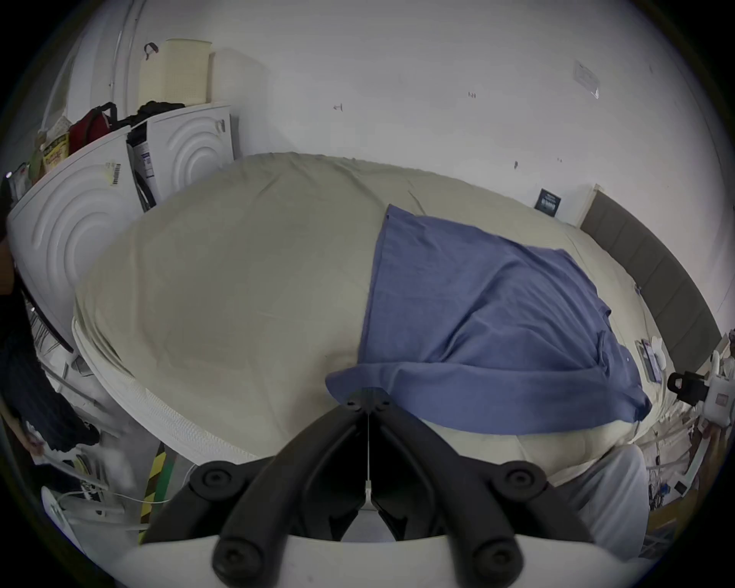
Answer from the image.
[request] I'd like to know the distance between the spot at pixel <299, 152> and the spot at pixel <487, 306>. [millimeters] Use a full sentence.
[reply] The spot at pixel <487, 306> lies at a distance from the spot at pixel <299, 152> of about 1235 mm.
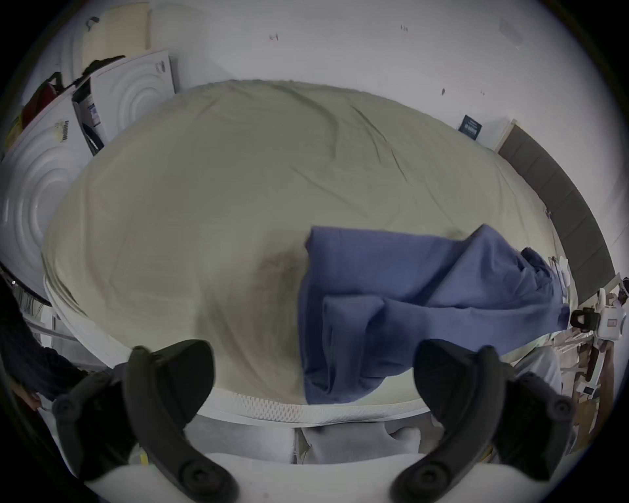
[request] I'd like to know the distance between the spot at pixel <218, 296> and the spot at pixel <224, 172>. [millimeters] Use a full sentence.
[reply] The spot at pixel <224, 172> lies at a distance from the spot at pixel <218, 296> of about 181 mm.
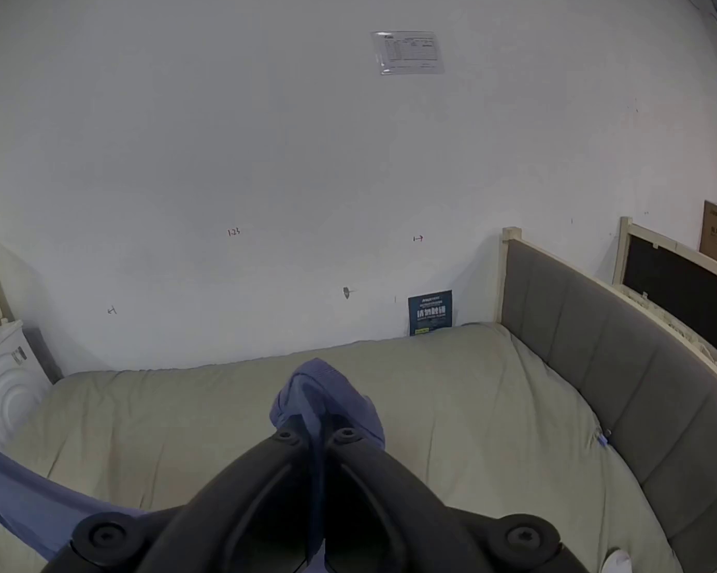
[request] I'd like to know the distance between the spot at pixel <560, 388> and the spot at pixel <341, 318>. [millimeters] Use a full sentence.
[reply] The spot at pixel <341, 318> lies at a distance from the spot at pixel <560, 388> of about 762 mm.
